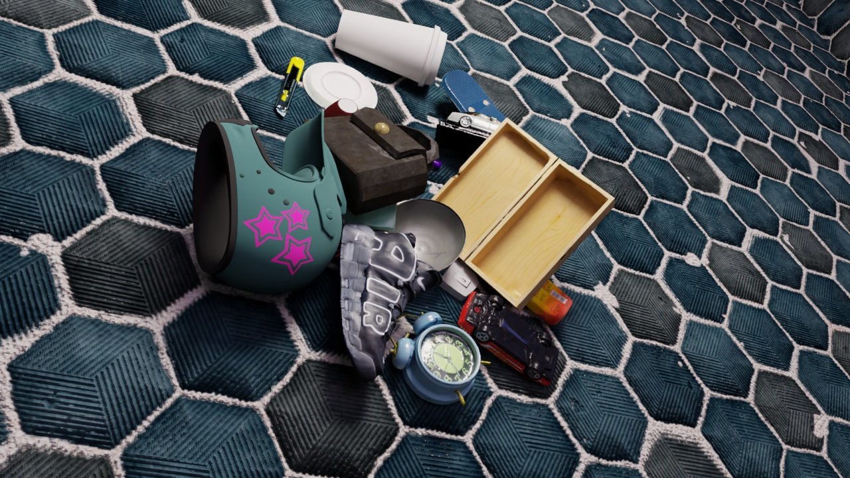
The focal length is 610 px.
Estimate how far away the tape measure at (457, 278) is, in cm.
105.9
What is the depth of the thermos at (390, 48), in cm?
130.7
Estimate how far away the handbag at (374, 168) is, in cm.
100.3
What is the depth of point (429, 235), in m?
1.008
